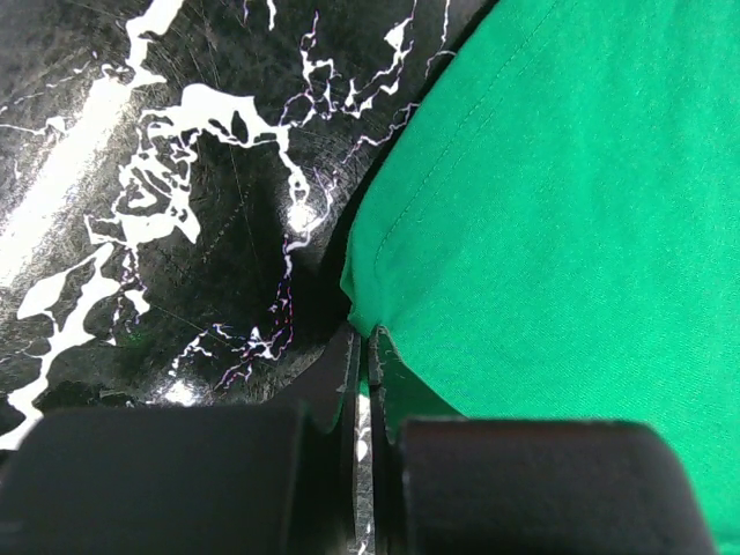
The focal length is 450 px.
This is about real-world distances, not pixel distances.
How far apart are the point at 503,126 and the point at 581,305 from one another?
0.082m

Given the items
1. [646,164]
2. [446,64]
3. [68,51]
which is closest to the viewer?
[68,51]

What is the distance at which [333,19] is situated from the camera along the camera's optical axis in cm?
12.4

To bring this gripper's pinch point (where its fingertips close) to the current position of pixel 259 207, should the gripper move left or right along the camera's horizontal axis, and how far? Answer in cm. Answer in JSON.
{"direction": "left", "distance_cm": 3.1}

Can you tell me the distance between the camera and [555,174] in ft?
0.527

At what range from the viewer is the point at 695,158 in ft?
0.587

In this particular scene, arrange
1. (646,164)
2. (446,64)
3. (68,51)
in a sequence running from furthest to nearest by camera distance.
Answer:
(646,164) > (446,64) > (68,51)

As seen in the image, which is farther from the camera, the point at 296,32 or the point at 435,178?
the point at 435,178

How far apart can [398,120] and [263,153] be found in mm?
42

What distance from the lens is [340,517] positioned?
0.208 ft

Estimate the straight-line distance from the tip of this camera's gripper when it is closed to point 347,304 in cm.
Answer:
1.3

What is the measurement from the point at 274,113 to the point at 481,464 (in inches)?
4.60

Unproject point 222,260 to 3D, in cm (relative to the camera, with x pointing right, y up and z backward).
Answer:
(-4.4, 0.6, -13.2)

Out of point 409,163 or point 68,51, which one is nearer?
point 68,51

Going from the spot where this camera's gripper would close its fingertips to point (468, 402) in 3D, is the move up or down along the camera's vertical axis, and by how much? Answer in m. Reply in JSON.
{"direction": "down", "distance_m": 0.029}

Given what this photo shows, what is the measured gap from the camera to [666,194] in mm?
180

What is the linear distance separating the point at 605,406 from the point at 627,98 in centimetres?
13.3

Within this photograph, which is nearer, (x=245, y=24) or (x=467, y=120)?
(x=245, y=24)

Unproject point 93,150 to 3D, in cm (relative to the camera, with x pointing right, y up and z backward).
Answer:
(-7.1, 3.3, -11.4)

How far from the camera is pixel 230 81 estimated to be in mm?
120

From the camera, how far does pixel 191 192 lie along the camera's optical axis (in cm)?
12.4

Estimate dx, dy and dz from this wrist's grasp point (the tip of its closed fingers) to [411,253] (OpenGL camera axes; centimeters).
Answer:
(1.5, 2.9, -0.3)

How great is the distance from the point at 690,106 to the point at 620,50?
0.136 feet

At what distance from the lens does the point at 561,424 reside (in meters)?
0.034

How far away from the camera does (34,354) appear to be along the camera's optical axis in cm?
12.2

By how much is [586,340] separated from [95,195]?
7.32 inches

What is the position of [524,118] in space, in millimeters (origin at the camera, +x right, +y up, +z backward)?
(51, 55, -151)
